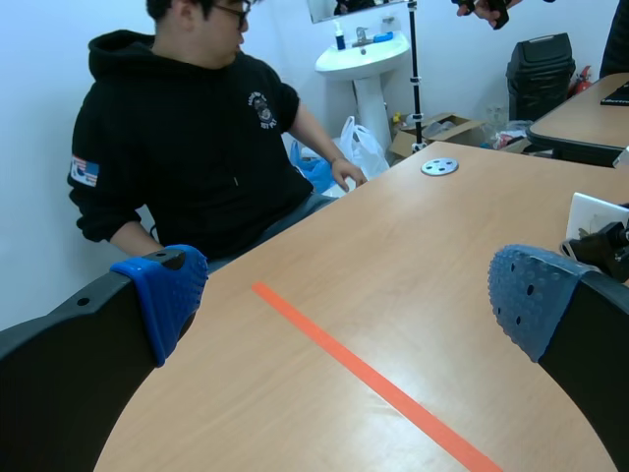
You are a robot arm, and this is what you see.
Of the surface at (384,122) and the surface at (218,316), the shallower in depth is the surface at (218,316).
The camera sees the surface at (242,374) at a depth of 47.7 centimeters.
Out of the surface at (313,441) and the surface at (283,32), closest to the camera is the surface at (313,441).
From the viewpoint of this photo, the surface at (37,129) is 82.8 centimeters away.
